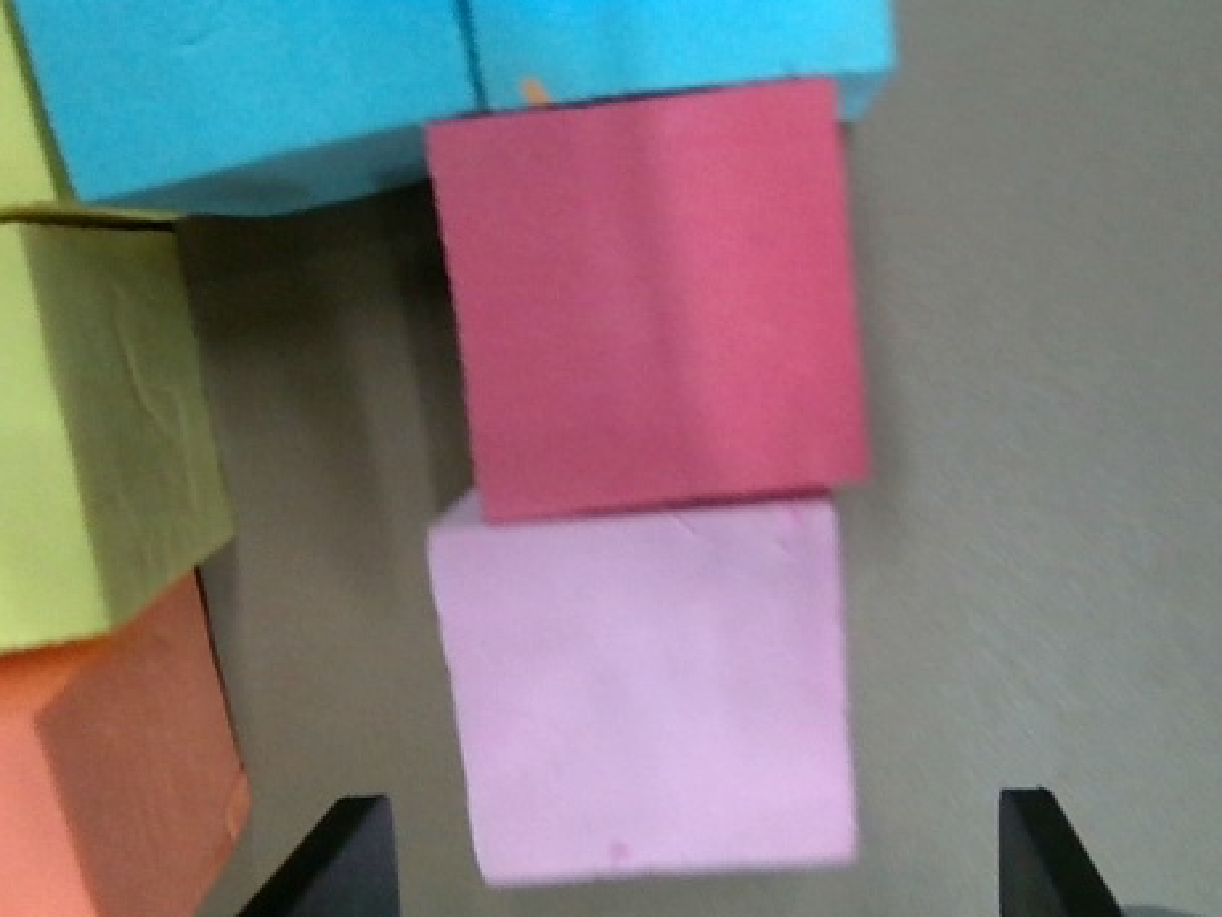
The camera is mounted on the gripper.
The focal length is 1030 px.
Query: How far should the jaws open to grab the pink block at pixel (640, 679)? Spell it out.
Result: six centimetres
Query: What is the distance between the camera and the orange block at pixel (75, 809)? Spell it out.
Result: sixteen centimetres
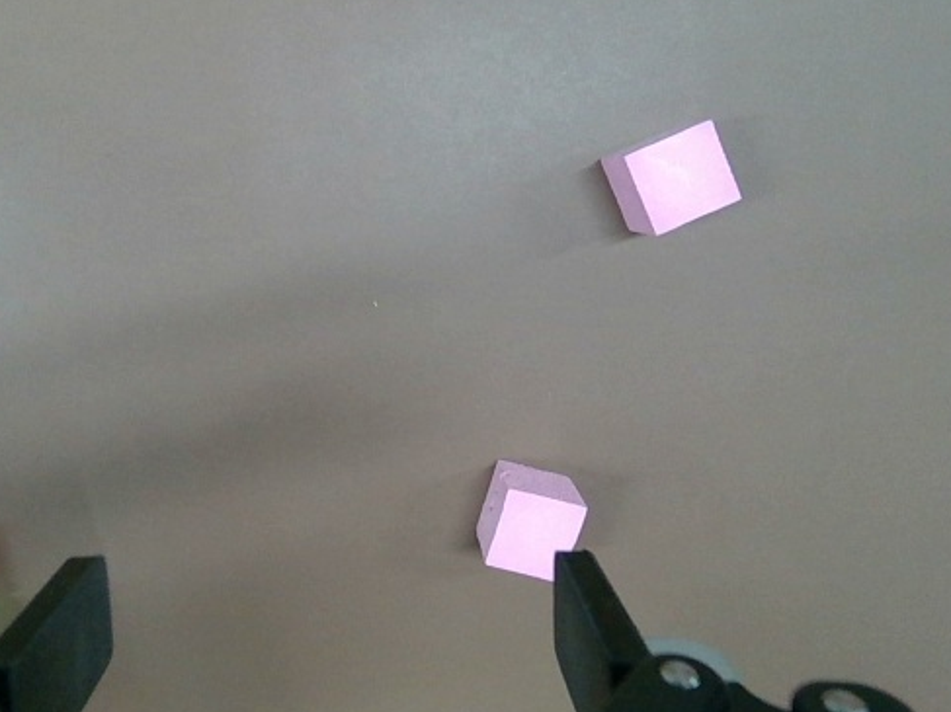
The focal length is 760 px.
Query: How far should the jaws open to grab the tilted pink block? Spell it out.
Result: eight centimetres
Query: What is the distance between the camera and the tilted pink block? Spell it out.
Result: fifty-four centimetres
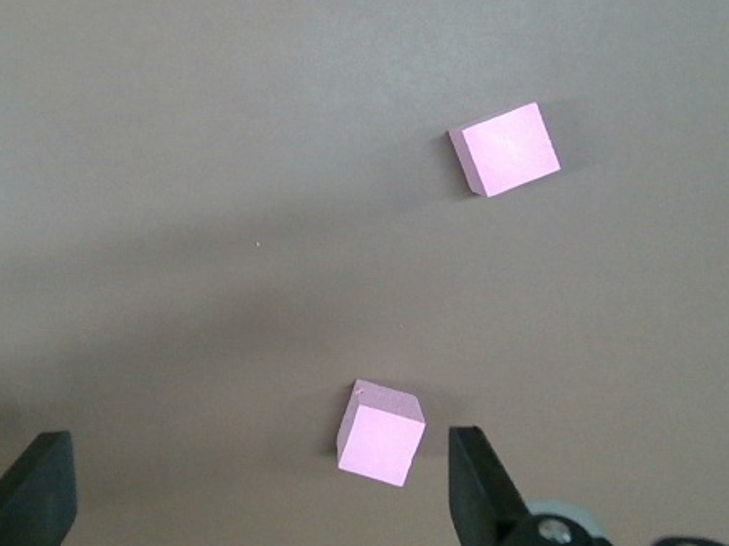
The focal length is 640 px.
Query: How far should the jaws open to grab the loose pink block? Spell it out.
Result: seven centimetres
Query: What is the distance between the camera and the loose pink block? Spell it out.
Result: fifty-four centimetres
